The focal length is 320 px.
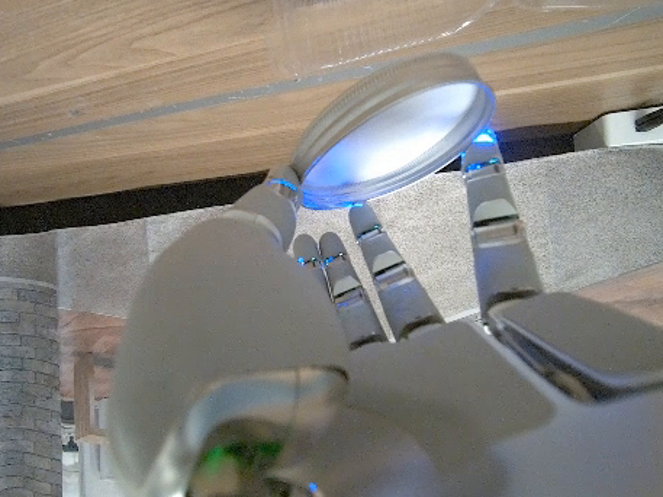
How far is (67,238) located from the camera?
0.61 metres

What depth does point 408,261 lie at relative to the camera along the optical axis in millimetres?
549

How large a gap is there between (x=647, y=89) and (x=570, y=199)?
13.5 cm

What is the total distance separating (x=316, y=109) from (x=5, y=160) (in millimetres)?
505

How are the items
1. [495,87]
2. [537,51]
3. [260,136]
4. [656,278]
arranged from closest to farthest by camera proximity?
[537,51], [495,87], [260,136], [656,278]

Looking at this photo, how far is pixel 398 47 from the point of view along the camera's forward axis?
32.3 cm

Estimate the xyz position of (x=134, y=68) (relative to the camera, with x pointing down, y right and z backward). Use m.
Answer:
(-0.163, -0.194, -0.298)

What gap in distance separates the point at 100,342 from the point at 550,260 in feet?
2.65

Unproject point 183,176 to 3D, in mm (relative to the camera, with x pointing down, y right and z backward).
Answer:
(-131, -291, -600)

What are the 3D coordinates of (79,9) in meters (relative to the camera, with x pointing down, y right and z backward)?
(-0.169, -0.194, -0.228)

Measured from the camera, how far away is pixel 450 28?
310 mm

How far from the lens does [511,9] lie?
30.0 cm

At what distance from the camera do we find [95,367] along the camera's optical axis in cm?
58.6

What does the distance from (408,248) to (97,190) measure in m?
0.64

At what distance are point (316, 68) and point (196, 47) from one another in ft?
0.39

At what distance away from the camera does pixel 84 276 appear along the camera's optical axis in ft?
1.97

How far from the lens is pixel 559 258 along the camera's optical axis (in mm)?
532

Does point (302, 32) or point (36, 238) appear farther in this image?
point (36, 238)

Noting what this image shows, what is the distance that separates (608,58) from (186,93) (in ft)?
1.47

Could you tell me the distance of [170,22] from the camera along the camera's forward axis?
0.834 ft

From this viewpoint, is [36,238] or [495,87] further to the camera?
[36,238]

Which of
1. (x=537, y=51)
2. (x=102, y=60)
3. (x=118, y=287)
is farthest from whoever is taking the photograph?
(x=118, y=287)
